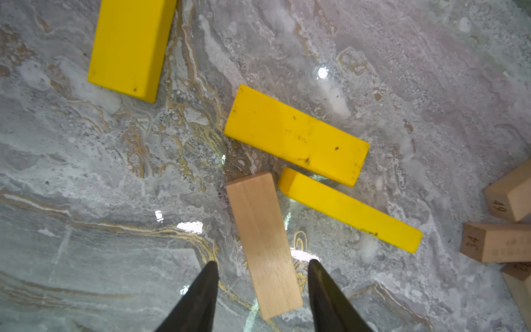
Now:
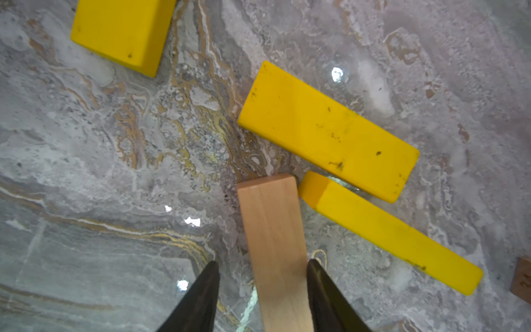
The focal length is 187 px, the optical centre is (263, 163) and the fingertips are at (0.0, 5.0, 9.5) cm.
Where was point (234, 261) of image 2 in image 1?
[230, 247]
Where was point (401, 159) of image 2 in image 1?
[355, 151]
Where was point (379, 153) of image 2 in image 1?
[337, 149]
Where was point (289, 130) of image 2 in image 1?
[265, 136]
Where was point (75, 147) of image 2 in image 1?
[92, 164]
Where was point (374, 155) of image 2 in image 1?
[333, 150]
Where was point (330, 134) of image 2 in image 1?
[297, 136]
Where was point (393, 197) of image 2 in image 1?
[352, 182]
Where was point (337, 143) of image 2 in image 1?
[303, 143]
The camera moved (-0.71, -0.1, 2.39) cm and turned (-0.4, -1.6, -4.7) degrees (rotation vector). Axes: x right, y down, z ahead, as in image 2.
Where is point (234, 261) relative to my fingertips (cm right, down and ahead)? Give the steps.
Same point in image 1: (230, 247)
Lens distortion: small
With the camera's turn undone = (230, 247) rotated by (0.4, 1.6, 4.7) degrees = (229, 242)
Shift in y = 242 - 261 = -19 px
Pixels from centre = 242 - 163 = 79 px
Depth = (focal length * move down - pixels from centre * move ahead) / shift = (187 * (-0.1) - 79 * 2.39) / (-19) = (-18.7 - 188.81) / (-19) = -207.51 / (-19) = 10.9 cm
Right of the camera ≈ -1.7 cm
Down from the camera ≈ 5.4 cm
Offset = (right, down, depth) - fingertips = (-1.7, 5.4, 10.9) - (0.0, 5.0, 9.5) = (-1.7, 0.4, 1.4) cm
Would the fingertips close on that exact spot? maybe
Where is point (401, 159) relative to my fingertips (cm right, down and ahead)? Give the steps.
Same point in image 1: (355, 151)
Lens distortion: small
With the camera's turn undone = (355, 151) rotated by (0.4, 1.6, 4.7) degrees = (362, 157)
Shift in x = 362 - 401 = -39 px
Pixels from centre = 362 - 263 = 99 px
Depth = (focal length * move right - pixels from centre * move ahead) / shift = (187 * (-0.71) - 99 * 2.39) / (-39) = (-132.77 - 236.61) / (-39) = -369.38 / (-39) = 9.5 cm
Right of the camera = (x - centre x) * depth / focal length = (401 - 263) * 9.5 / 187 = 7.0 cm
Down from the camera = (y - centre y) * depth / focal length = (159 - 163) * 9.5 / 187 = -0.2 cm
Offset = (right, down, depth) - fingertips = (7.0, -0.2, 9.5) - (0.0, 5.0, 9.5) = (7.0, -5.2, 0.0) cm
Would the fingertips close on that exact spot? no
